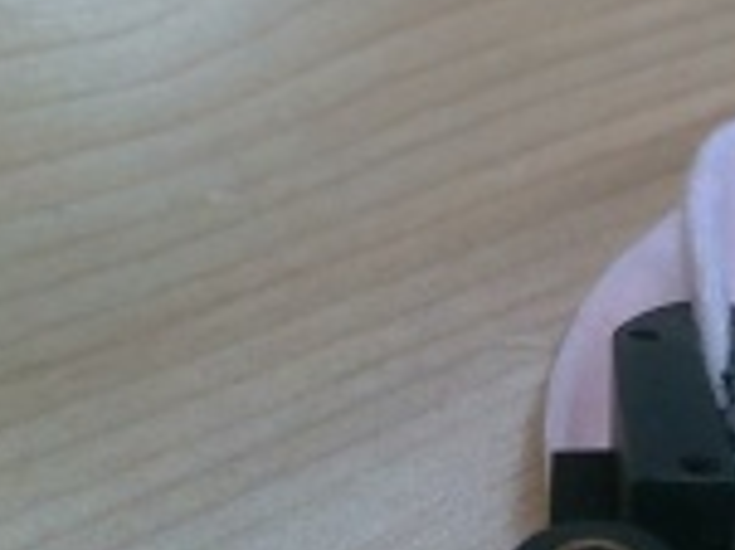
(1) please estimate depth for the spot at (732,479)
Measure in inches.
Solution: Roughly 3.0 inches.
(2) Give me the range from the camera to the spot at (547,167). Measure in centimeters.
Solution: 15.9 centimeters.
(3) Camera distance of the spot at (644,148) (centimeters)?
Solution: 16.3 centimeters, roughly.
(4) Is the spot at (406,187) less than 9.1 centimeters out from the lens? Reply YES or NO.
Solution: NO
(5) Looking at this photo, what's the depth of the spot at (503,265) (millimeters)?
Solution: It's about 148 millimeters away.
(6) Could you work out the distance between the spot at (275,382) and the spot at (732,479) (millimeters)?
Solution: I'd say 70 millimeters.
